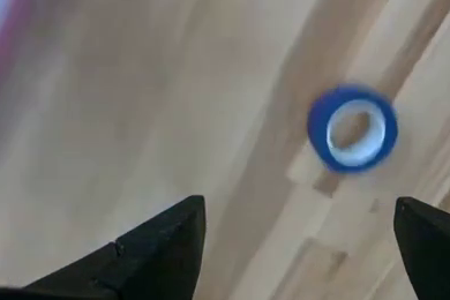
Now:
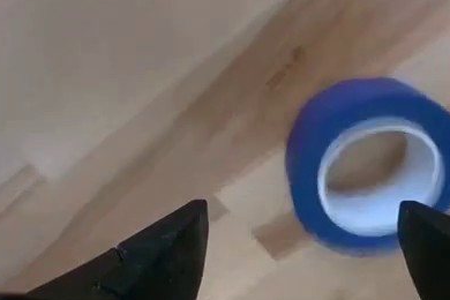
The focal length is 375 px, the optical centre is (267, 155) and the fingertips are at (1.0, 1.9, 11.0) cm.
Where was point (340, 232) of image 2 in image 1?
[352, 165]
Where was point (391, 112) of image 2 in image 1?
[355, 97]
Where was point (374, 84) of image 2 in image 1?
[342, 88]
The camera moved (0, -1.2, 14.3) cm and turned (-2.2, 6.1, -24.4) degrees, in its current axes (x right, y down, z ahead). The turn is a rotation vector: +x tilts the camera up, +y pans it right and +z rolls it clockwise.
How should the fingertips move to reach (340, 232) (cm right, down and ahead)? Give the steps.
Same point in image 1: (352, 165)
Lens distortion: small
With the camera's turn undone = (352, 165) rotated by (2.2, -6.1, 24.4) degrees = (303, 176)
Disparity in y = 176 − 232 = -56 px
Pixels from centre = 176 − 155 = 21 px
Depth = (focal length × move down − pixels from centre × move ahead) ÷ disparity = (375 × (-1.2) − 21 × 14.3) ÷ (-56) = (-450 − 300.3) ÷ (-56) = -750.3 ÷ (-56) = 13.4 cm
Right of the camera = (x − centre x) × depth ÷ focal length = (340 − 267) × 13.4 ÷ 375 = 2.6 cm
Down from the camera = (y − centre y) × depth ÷ focal length = (232 − 155) × 13.4 ÷ 375 = 2.8 cm
From the fingertips = (right, down, depth) − fingertips = (2.6, 2.8, 13.4) − (1.0, 1.9, 11.0) = (1.6, 0.9, 2.4) cm
Is that point where the fingertips would close? no
